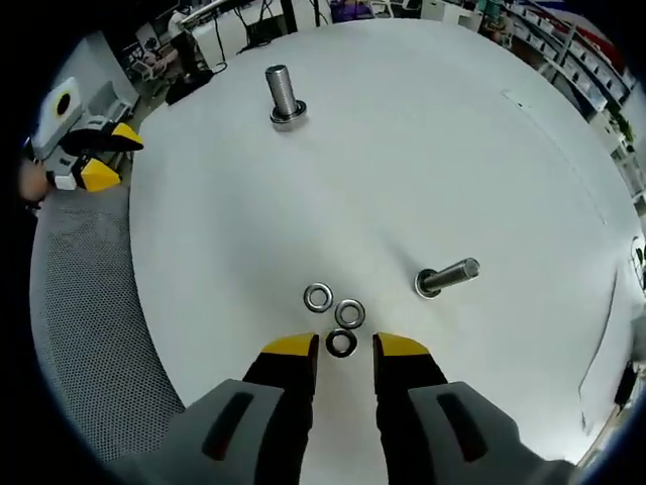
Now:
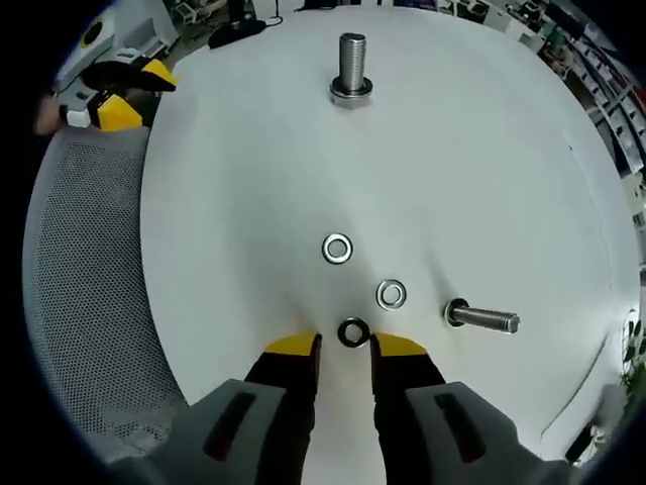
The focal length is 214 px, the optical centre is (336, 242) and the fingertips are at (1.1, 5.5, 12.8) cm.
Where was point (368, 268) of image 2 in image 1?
[336, 267]
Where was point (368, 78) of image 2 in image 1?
[301, 100]
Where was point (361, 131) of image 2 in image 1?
[306, 148]
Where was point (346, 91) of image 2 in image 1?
[285, 116]
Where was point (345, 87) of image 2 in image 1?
[282, 113]
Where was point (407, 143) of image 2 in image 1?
[347, 147]
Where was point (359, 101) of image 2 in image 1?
[298, 122]
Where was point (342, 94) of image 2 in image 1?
[282, 120]
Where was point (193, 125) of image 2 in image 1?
[165, 176]
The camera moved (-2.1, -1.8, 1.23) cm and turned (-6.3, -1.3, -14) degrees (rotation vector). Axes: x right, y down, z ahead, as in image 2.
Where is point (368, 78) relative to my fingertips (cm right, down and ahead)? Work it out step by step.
Same point in image 1: (301, 100)
Lens distortion: too large to triangulate
Depth ≈ 17.2 cm
Right of the camera ≈ 3.4 cm
Down from the camera ≈ -17.1 cm
From the fingertips = (right, down, depth) - fingertips = (3.4, -17.1, 17.2) - (1.1, 5.5, 12.8) = (2.3, -22.6, 4.4) cm
Would closing now pinch that exact spot? no
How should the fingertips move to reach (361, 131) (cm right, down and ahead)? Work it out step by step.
Same point in image 1: (306, 148)
Lens distortion: too large to triangulate
Depth ≈ 15.5 cm
Right of the camera ≈ 2.1 cm
Down from the camera ≈ -8.9 cm
From the fingertips = (right, down, depth) - fingertips = (2.1, -8.9, 15.5) - (1.1, 5.5, 12.8) = (1.0, -14.4, 2.7) cm
Would closing now pinch that exact spot? no
